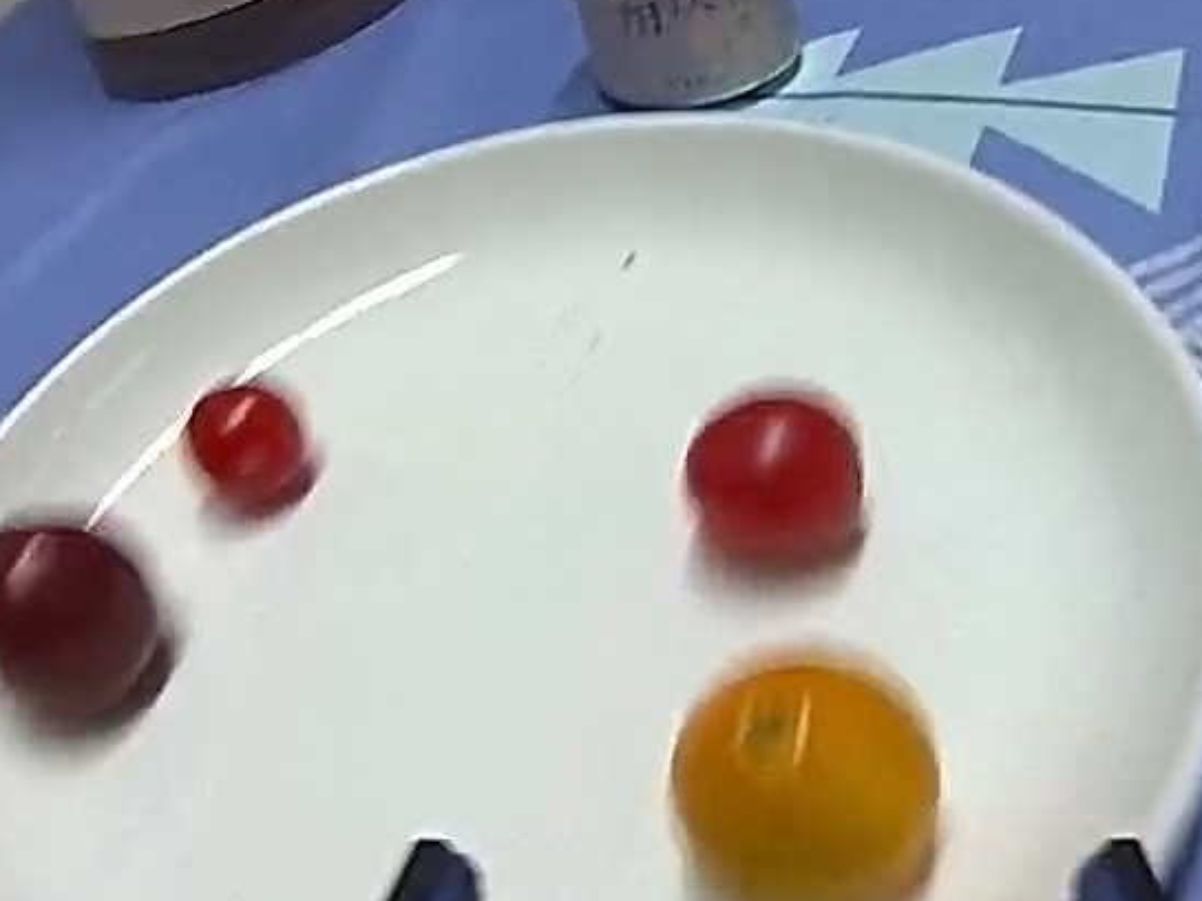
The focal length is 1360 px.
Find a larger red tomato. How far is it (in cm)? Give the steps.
Location: (774, 478)
Edge pixels: (773, 391), (773, 579)
Span in the image = 579 − 391 = 188 px
Actual span ≈ 3.3 cm
Depth = focal length × actual span ÷ span in the image = 1360 × 3.3 ÷ 188 = 23.9 cm
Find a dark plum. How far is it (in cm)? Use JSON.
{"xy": [60, 615], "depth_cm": 22.5}
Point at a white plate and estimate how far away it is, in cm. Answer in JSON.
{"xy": [553, 279], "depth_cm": 31.4}
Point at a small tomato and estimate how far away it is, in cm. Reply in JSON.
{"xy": [248, 438], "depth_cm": 26.5}
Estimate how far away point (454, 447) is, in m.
0.285
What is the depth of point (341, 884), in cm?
21.4
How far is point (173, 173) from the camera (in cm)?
42.1
